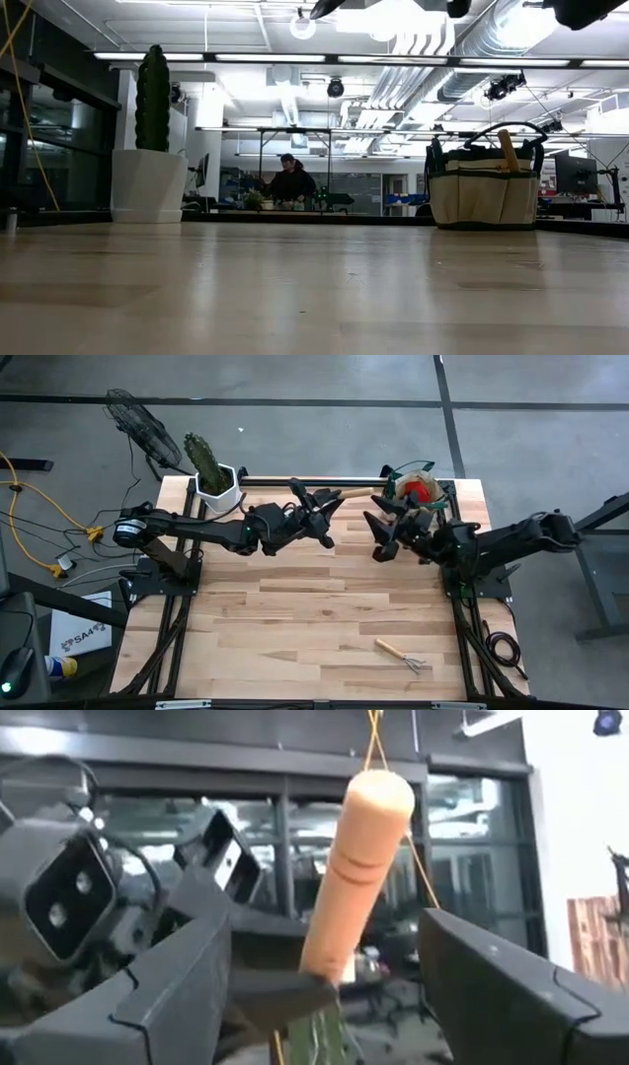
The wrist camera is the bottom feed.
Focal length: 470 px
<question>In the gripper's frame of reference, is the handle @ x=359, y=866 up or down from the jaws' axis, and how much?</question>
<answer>Jog 0.005 metres up.</answer>
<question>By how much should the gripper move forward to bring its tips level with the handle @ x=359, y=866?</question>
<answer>Something like 0.021 metres.</answer>
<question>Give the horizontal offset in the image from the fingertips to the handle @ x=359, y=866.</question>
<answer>Approximately 0.009 metres right.</answer>
